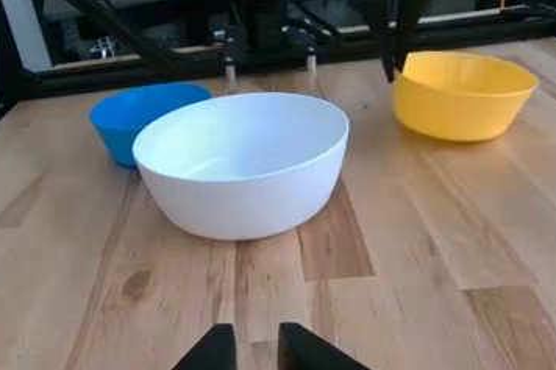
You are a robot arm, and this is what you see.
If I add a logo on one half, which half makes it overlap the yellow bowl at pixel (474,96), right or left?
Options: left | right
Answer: right
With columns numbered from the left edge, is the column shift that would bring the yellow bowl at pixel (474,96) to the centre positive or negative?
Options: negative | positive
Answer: negative
